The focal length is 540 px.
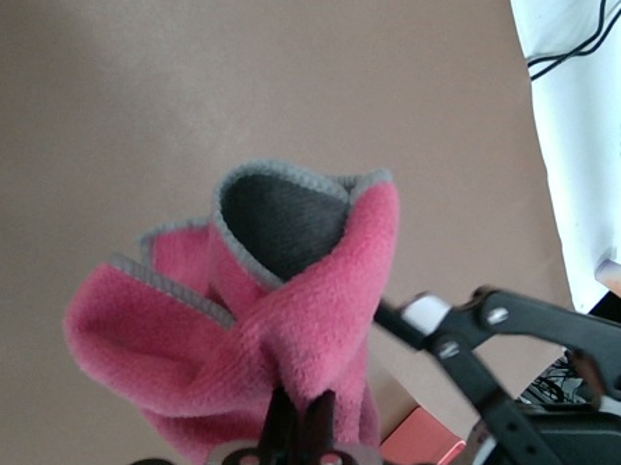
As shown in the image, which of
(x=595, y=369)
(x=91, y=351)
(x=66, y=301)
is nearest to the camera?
(x=91, y=351)

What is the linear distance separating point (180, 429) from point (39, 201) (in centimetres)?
35.0

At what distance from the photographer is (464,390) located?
0.201 meters

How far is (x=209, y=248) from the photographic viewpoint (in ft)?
0.580

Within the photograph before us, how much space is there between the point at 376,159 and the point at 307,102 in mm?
128

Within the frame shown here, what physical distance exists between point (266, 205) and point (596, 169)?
92.0 centimetres

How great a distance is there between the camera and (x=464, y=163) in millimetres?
726

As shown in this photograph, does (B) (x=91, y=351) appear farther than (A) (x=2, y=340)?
No

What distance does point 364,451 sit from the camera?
0.129m

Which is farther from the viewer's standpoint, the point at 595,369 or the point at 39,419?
the point at 39,419

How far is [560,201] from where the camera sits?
908 millimetres

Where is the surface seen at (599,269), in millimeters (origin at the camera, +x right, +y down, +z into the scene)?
(617, 79, 1117)

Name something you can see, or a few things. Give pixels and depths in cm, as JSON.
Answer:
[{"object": "cloth", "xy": [237, 330], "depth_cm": 15.2}]

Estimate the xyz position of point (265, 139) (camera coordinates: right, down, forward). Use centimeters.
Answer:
(-4.5, -9.2, 54.3)

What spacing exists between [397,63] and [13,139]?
0.381 m

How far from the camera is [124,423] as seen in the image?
0.608 m

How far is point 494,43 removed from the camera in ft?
2.148

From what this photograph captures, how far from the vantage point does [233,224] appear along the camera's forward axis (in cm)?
18.1
